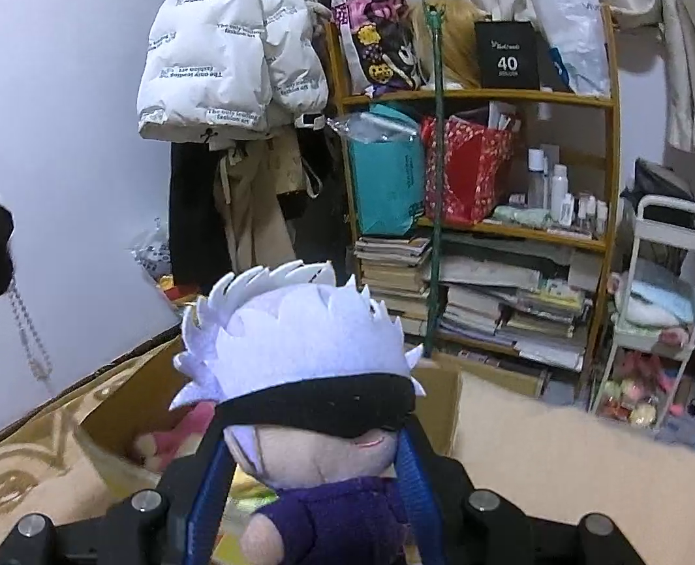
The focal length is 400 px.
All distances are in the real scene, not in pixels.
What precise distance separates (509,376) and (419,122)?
2.321 ft

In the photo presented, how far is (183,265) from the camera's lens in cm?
110.0

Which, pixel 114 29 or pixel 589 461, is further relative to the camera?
pixel 114 29

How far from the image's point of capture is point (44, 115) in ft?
2.817

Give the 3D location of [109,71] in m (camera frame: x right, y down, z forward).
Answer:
(-0.727, -0.692, 0.984)

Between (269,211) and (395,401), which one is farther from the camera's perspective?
(269,211)

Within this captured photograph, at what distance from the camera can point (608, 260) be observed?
78.7 cm

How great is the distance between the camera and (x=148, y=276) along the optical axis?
1230 millimetres

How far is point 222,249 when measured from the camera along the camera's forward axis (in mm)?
1124

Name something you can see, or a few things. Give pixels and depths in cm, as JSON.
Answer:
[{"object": "white-haired plush doll", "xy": [311, 403], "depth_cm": 10.1}]

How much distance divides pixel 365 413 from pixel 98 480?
36.7 cm

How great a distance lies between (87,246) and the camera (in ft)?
3.435

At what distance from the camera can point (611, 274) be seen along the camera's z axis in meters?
0.784

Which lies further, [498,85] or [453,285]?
[453,285]

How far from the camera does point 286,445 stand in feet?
0.325

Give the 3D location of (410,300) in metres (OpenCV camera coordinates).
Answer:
(0.176, 0.049, 1.112)

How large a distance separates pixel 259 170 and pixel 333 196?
241 mm

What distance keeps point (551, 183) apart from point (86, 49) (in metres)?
1.385
